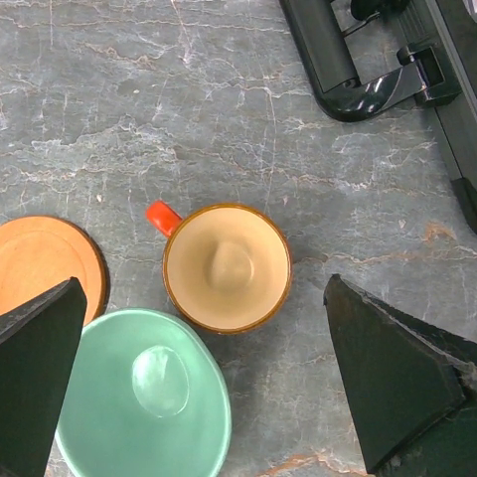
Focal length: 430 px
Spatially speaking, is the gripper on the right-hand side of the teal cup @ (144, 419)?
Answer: Yes.
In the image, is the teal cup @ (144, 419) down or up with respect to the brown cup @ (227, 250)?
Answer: Down.
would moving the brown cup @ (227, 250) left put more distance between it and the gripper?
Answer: No.
